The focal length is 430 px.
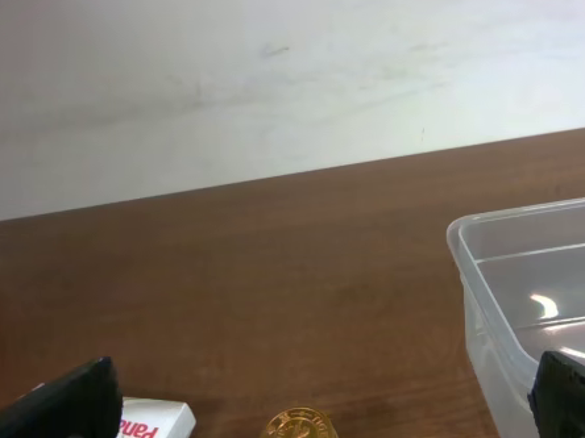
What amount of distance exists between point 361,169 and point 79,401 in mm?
555

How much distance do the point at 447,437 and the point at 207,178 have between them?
51.9 cm

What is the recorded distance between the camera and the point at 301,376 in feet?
1.018

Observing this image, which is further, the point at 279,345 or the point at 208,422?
the point at 279,345

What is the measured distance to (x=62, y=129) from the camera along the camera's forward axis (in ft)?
2.133

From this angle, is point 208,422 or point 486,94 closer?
point 208,422

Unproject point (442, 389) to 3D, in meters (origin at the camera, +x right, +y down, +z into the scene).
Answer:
(0.099, 0.114, 0.274)

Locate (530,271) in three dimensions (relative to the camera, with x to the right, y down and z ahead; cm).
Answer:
(16.2, 3.6, 27.7)

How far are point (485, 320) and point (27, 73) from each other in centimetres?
66.4

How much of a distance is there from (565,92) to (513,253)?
1.425ft

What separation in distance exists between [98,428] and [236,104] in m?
0.567

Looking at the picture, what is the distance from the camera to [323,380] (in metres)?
0.302

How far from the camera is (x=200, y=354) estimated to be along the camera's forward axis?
351 millimetres

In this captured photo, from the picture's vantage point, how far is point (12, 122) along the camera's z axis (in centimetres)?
65.1

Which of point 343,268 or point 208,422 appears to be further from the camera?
point 343,268

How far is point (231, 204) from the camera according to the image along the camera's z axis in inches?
23.27

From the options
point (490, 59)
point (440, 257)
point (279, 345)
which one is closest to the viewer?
point (279, 345)

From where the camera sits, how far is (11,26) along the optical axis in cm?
58.9

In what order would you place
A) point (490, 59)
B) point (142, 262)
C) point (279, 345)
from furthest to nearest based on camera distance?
point (490, 59) > point (142, 262) > point (279, 345)

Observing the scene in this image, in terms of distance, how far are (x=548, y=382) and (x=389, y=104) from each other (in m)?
0.559

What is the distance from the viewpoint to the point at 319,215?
516 millimetres

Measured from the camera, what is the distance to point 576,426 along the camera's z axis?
74 mm

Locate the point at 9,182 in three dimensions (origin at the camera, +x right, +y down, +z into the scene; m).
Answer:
(-0.435, -0.057, 0.700)
